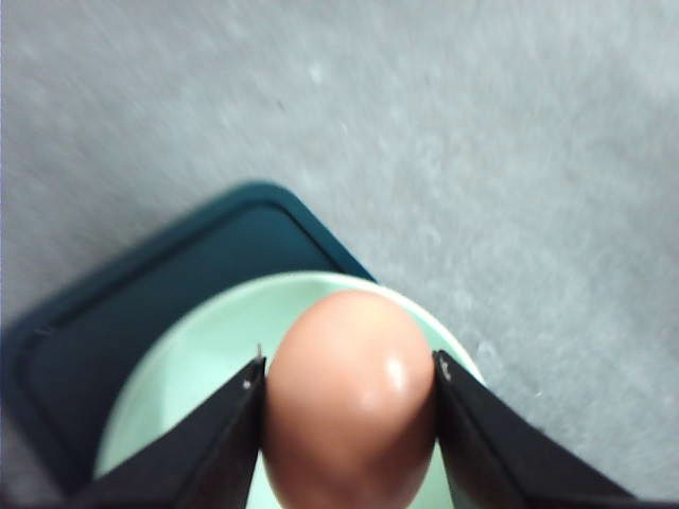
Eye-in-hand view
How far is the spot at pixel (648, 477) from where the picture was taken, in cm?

It's 24.5 centimeters away.

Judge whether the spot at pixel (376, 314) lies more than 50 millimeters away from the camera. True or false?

True.

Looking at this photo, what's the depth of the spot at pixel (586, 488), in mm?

Its depth is about 72 millimeters.

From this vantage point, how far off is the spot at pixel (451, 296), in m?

The depth is 0.271 meters.

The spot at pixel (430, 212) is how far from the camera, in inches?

The camera is 11.6 inches from the spot at pixel (430, 212).

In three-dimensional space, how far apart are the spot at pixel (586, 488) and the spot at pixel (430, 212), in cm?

Somewhere around 23.0 centimeters.

